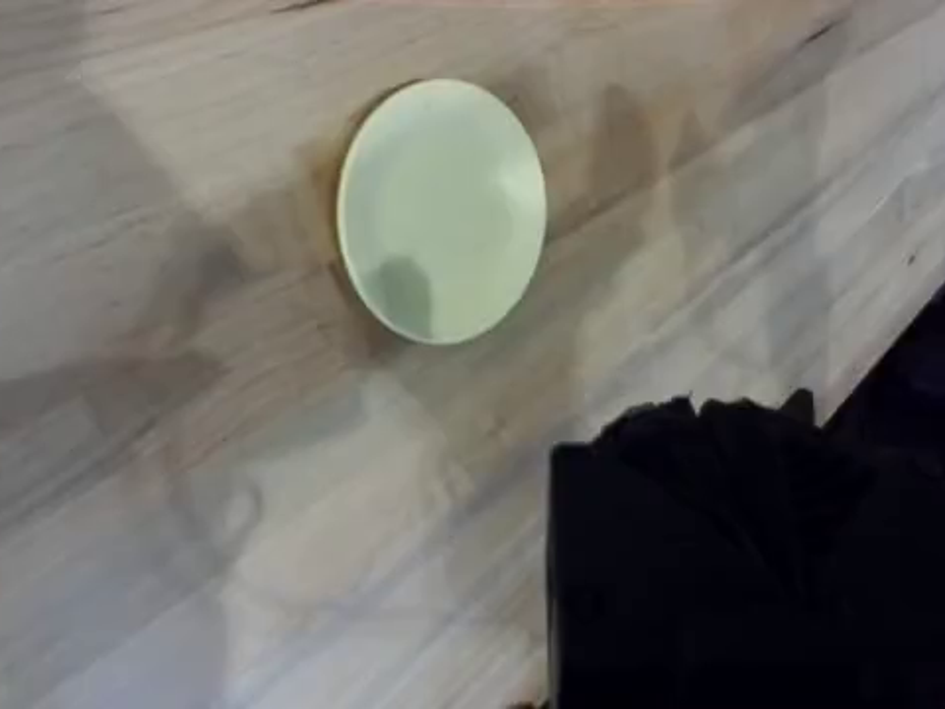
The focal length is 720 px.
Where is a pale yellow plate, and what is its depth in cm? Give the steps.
Pixel: (443, 186)
Opposite edges: (423, 340), (460, 81)
Size in the image = sqrt((460 - 423)**2 + (340 - 81)**2) = 262 px
Real size ~ 11.6 cm
Depth = focal length * real size / size in the image = 720 * 11.6 / 262 = 31.9 cm
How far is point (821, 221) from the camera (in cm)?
59.5
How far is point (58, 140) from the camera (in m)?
0.22
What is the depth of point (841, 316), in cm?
66.2
